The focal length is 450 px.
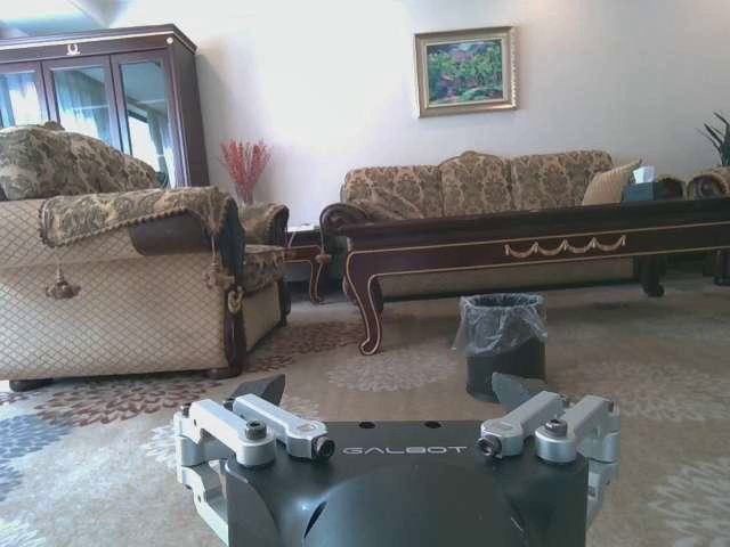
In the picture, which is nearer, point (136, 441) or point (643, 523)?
point (643, 523)

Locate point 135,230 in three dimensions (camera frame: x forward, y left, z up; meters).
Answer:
(1.380, 0.715, 0.152)

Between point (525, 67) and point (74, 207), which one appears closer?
point (74, 207)

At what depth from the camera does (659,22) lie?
3517mm

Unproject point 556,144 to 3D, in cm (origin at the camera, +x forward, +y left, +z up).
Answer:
(364.4, -154.1, 110.9)

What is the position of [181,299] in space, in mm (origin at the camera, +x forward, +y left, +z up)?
(1526, 630, -65)

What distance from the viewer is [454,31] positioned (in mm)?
3548

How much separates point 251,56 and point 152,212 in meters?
2.799

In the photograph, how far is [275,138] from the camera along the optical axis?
370.6 centimetres

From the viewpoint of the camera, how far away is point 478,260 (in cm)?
168.4

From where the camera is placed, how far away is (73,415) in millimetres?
1346

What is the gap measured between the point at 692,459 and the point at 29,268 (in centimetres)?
192.8

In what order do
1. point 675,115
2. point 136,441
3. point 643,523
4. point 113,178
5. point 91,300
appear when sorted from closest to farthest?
1. point 643,523
2. point 136,441
3. point 91,300
4. point 113,178
5. point 675,115

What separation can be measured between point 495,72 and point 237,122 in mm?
2133

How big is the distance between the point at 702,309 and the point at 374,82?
109.40 inches

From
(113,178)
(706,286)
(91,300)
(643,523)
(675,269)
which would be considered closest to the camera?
(643,523)

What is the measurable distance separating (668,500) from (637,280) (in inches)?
96.05

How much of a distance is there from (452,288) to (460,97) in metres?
1.721

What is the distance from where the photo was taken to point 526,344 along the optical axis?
3.742 ft

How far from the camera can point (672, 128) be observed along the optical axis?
3589 millimetres

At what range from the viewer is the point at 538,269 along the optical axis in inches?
107.04

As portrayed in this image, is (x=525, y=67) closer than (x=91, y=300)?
No

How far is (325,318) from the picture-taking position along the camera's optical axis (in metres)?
2.538
